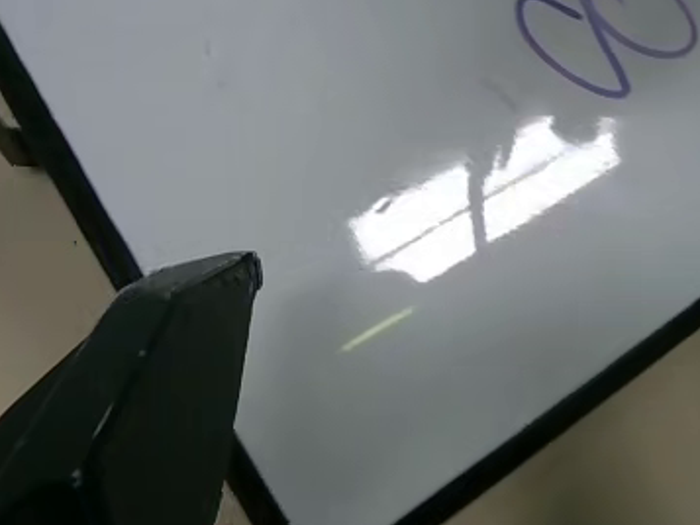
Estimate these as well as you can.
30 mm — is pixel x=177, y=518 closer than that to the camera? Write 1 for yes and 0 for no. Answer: 0
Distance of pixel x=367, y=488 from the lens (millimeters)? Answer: around 129 mm
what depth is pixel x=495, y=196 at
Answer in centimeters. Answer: around 14.3 cm
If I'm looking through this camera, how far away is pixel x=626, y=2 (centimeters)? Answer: around 15.7 cm
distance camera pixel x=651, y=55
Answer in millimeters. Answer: around 155 mm
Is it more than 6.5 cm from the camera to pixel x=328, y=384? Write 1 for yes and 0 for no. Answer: 1
